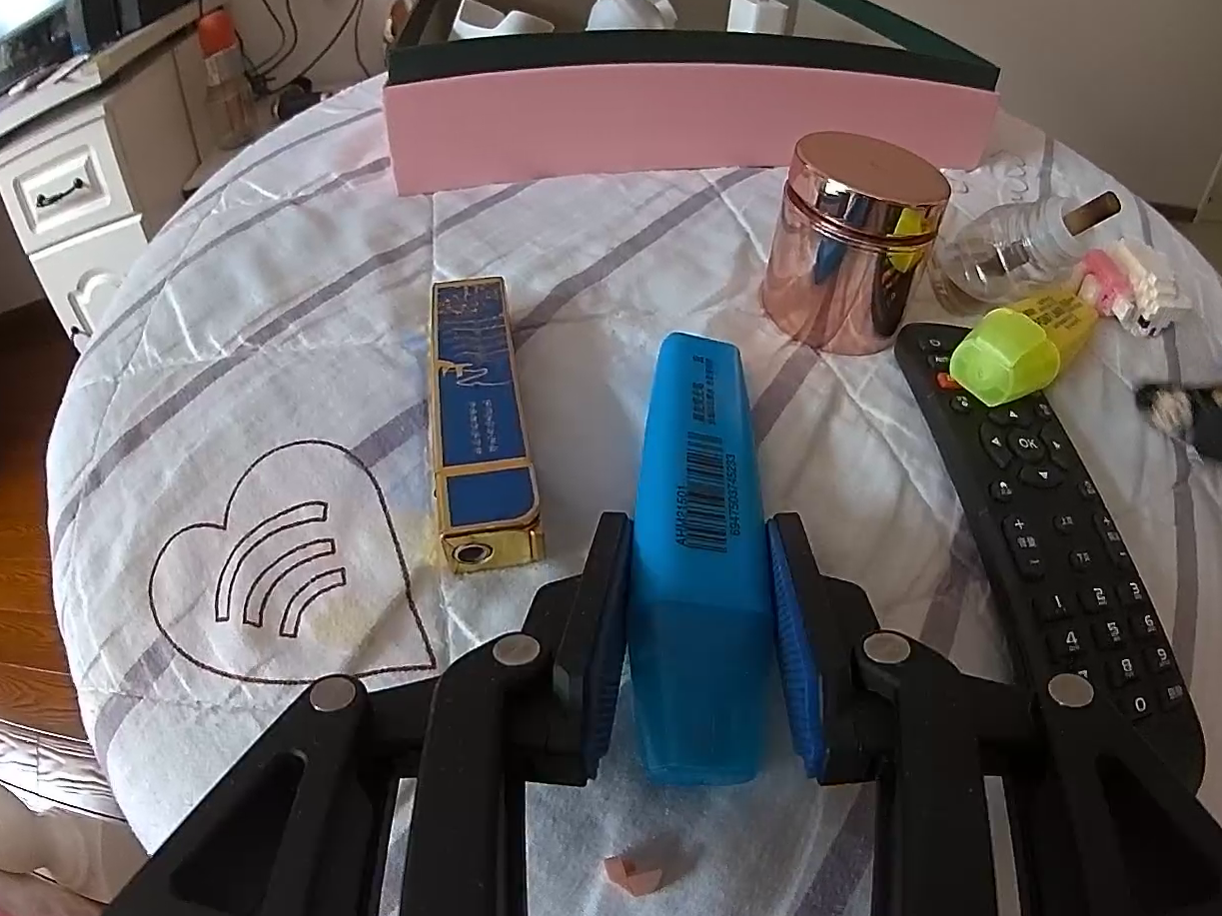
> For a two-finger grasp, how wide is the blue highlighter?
2.4 centimetres.
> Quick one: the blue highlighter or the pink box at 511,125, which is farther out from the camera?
The pink box.
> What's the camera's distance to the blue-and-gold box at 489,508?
10.9 centimetres.
